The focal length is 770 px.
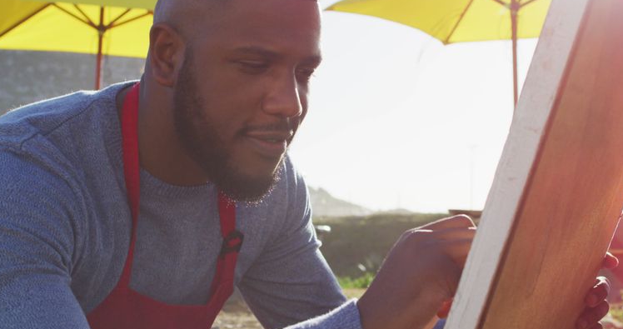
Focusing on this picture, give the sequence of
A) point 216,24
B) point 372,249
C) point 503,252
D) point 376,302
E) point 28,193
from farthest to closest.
1. point 372,249
2. point 216,24
3. point 28,193
4. point 376,302
5. point 503,252

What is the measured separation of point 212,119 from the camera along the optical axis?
157 centimetres

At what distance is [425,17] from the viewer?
866 centimetres

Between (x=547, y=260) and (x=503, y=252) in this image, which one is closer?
(x=503, y=252)

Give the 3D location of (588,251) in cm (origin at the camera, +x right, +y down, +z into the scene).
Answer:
(45, 14, 121)

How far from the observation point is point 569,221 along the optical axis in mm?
1057

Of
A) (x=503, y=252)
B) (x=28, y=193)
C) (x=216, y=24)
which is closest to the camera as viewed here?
(x=503, y=252)

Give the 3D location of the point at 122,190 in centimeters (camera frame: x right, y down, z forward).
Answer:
(-38, 5, 158)

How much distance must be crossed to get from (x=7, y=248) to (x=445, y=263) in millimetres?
701

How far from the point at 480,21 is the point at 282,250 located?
7.39m

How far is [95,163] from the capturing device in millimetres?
1536

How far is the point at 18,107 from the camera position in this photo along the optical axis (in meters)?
1.75

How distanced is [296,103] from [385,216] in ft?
40.3

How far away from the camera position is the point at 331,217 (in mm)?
14780

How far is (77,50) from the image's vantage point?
10.2 m

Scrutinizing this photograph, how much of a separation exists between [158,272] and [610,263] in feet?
3.13

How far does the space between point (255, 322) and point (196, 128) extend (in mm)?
3884

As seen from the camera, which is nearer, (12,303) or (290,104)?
(12,303)

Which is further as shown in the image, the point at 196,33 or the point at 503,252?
the point at 196,33

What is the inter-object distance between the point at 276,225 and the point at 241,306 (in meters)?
4.62

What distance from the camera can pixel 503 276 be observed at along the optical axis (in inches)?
34.7

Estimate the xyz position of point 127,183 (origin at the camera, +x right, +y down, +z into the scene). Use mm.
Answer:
(-375, 40, 1587)

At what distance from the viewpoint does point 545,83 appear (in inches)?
33.2
